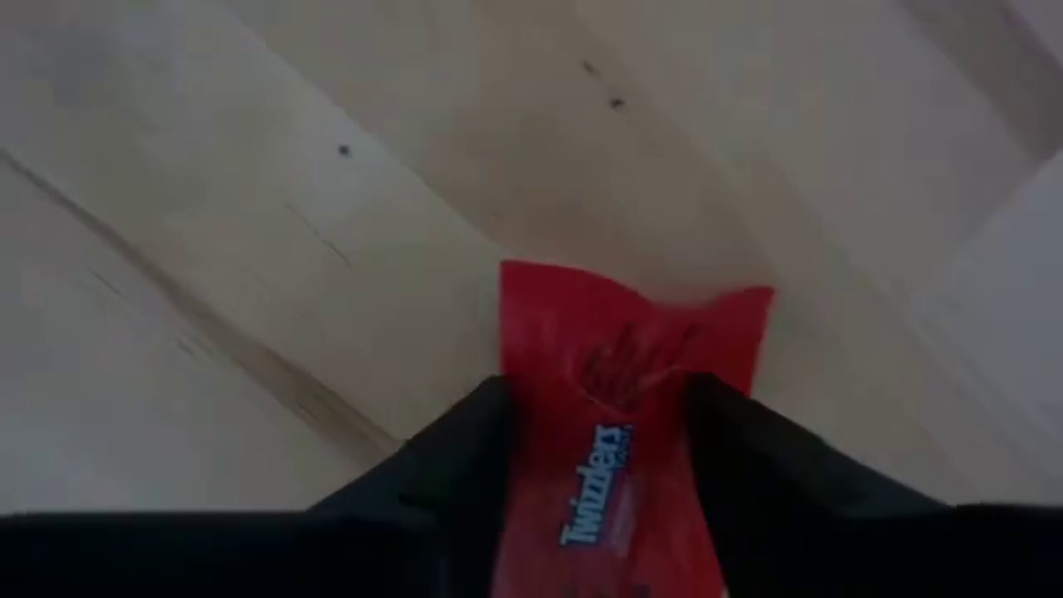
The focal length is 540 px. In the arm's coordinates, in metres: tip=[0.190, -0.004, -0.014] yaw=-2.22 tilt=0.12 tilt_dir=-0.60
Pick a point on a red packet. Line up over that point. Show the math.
Red packet: at (548, 417)
Going straight down, the gripper lands at: (588, 394)
Offset right in the picture: about -0.009 m
Offset up in the picture: about 0.000 m
Picture right, in the arm's axes = (cos(yaw), sin(yaw)) = (cos(-2.22), sin(-2.22)) = (-0.605, -0.797)
Picture up, in the arm's axes = (-sin(yaw), cos(yaw)) = (0.797, -0.605)
Move = offset right * picture right + offset up * picture up = -0.009 * (-0.605, -0.797) + 0.000 * (0.797, -0.605) = (0.005, 0.007) m
Target = tip + move = (0.190, -0.004) + (0.005, 0.007) = (0.195, 0.003) m
Distance to move = sqrt(0.005^2 + 0.007^2) = 0.009 m
Lined up to begin with (within 0.02 m)? 0.009 < 0.02, so yes
